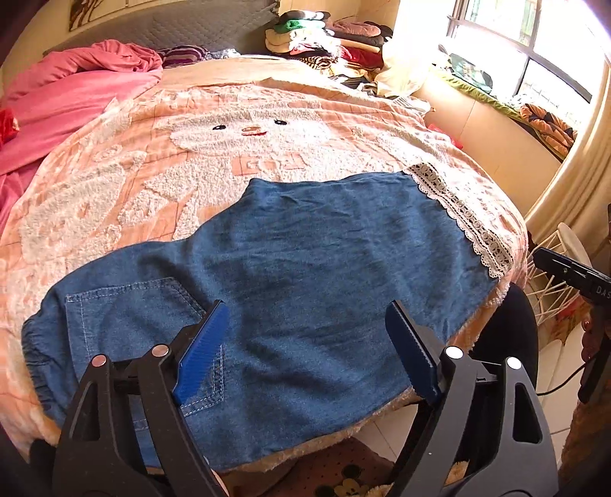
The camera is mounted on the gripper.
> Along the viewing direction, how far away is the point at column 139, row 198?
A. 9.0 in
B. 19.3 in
A.
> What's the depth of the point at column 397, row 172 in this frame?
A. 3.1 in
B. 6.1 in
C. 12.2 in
C.
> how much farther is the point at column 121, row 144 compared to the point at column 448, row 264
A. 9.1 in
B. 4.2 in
B.
